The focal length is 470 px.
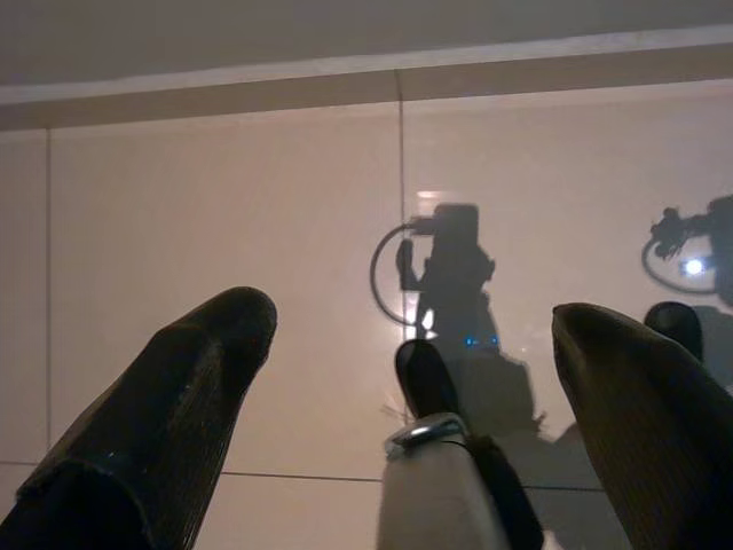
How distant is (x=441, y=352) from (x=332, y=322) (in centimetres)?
16.5

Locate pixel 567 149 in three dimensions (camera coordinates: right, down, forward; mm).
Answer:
(272, -172, 639)

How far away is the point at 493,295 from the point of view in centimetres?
66.0

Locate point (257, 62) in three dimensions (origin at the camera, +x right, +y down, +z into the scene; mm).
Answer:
(-141, -268, 590)

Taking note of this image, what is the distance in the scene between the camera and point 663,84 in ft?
2.024

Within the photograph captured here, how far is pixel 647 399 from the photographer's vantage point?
70 millimetres

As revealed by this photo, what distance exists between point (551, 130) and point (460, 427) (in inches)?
18.66

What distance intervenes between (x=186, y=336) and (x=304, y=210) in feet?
2.093

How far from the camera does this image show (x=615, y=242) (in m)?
0.632

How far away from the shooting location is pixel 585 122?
0.634 m

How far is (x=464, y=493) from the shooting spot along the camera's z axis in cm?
23.8

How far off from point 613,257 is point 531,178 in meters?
0.153

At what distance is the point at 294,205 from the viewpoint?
0.703 metres

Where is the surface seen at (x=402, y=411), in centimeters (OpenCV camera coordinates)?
(4.9, 19.9, 68.0)

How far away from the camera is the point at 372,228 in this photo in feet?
2.247

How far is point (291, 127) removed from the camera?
2.295 feet

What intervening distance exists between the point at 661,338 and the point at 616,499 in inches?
1.13

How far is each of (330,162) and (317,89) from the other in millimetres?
102
